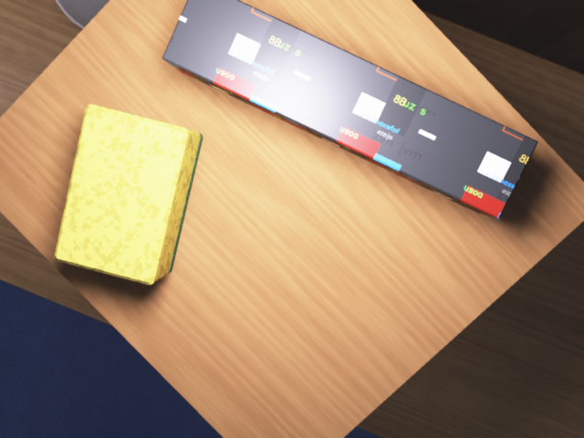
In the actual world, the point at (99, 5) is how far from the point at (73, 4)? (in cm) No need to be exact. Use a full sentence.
In the real scene, the point at (99, 5) and the point at (73, 4) are separated by 3 cm, point to point.
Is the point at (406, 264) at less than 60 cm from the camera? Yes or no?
Yes
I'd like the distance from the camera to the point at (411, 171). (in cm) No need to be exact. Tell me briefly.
The depth of the point at (411, 171) is 27 cm.
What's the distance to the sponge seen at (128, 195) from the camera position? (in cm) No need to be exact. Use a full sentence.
The estimated depth of the sponge seen at (128, 195) from the camera is 29 cm.
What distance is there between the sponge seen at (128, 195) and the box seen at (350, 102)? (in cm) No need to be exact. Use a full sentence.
The direct distance between the sponge seen at (128, 195) and the box seen at (350, 102) works out to 13 cm.
